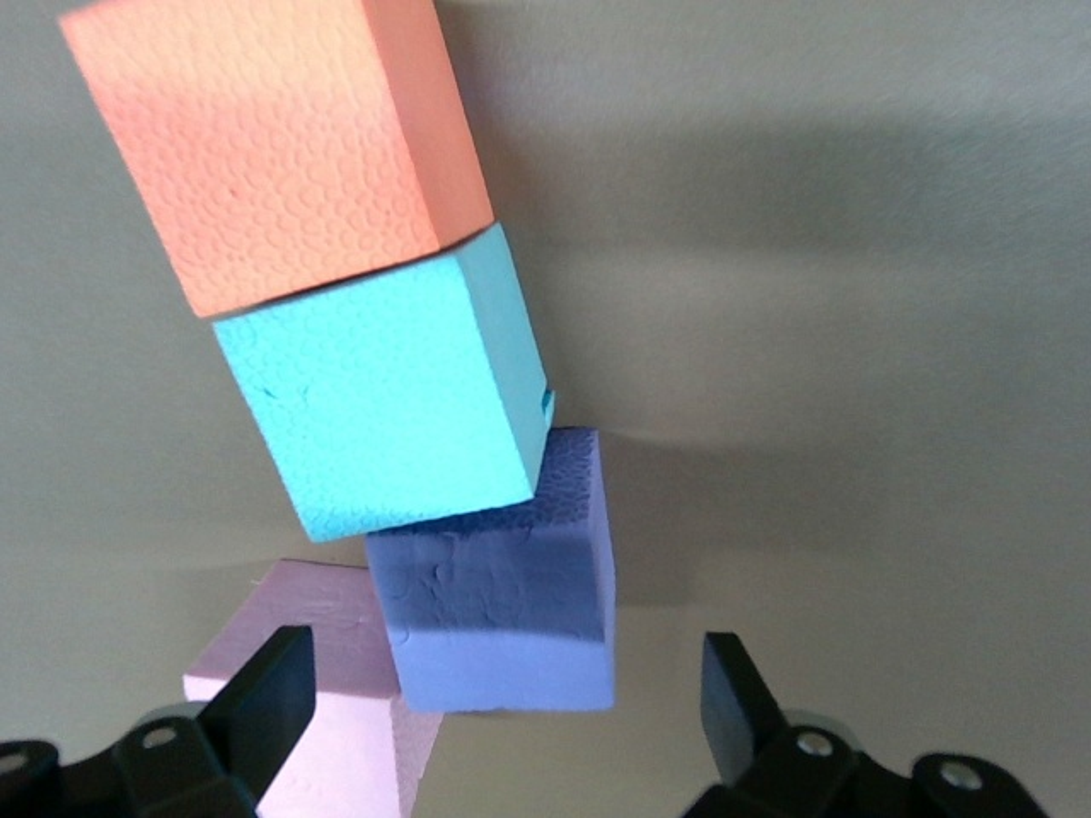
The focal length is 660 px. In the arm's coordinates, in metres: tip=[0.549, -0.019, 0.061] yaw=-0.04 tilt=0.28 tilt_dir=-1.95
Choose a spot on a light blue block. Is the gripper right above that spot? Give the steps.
Light blue block: pixel (396, 389)
Spot straight below the gripper: (515, 637)
Error right in the picture ≈ -0.023 m
Error up in the picture ≈ 0.070 m
Picture right, in the arm's axes = (cos(yaw), sin(yaw)) = (cos(-0.04), sin(-0.04)) = (0.999, -0.040)
Picture up, in the arm's axes = (-sin(yaw), cos(yaw)) = (0.040, 0.999)
Move = error right * picture right + error up * picture up = -0.023 * (0.999, -0.040) + 0.070 * (0.040, 0.999) = (-0.020, 0.071) m
Target = tip + move = (0.549, -0.019) + (-0.020, 0.071) = (0.529, 0.052) m
Length of the move = sqrt((-0.020)^2 + 0.071^2) = 0.074 m
Lined up (within 0.02 m)? 0.074 >= 0.02, so no
